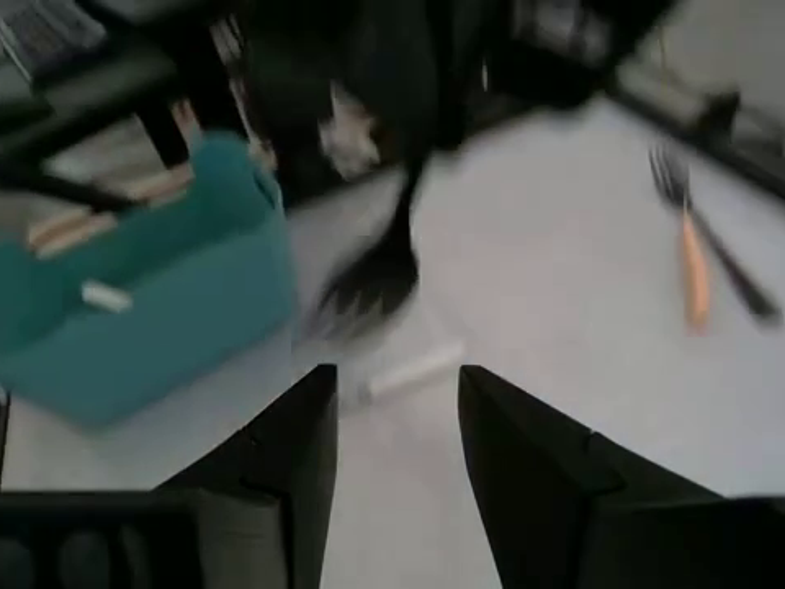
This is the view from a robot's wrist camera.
**Question:** After mirroring the image top-to-bottom, is the black handle near 756,296 on the left or right side?
**Answer:** Right

**Question:** Pushing it toward the image centre, which direction does the black handle near 756,296 go: right or left?
**Answer:** Left

